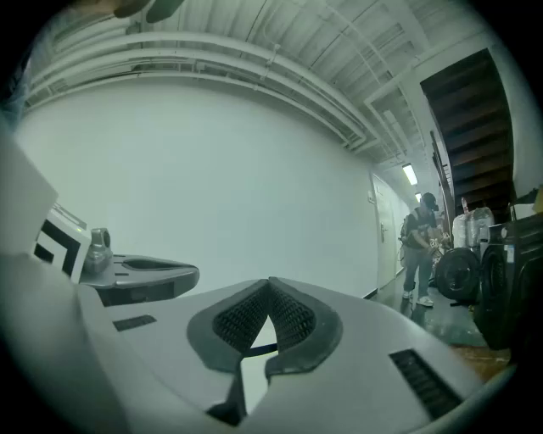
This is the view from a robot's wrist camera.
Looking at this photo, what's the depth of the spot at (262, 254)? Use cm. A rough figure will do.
85 cm
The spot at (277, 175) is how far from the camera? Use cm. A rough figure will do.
102 cm
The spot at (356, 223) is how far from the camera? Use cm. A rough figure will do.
142 cm
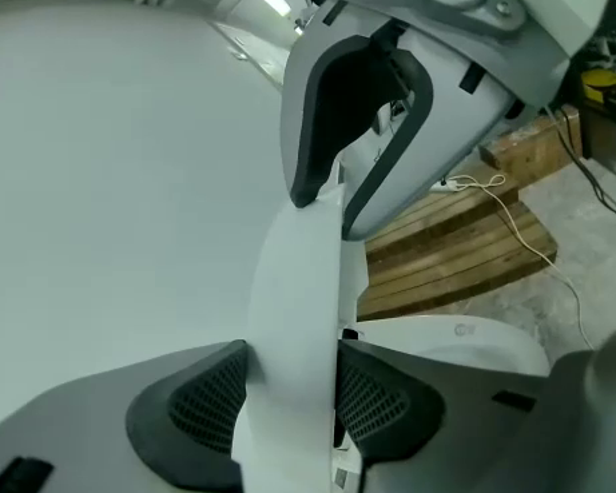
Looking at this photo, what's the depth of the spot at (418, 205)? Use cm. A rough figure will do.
119 cm
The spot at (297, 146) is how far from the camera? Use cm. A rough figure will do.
11 cm
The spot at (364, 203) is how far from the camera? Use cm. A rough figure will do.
9 cm
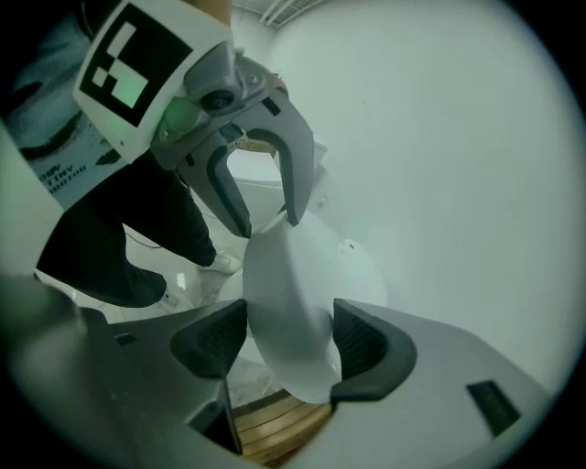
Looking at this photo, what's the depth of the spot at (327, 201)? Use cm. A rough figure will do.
88 cm
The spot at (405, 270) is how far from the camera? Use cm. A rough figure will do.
51 cm
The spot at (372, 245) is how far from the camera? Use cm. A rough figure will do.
65 cm
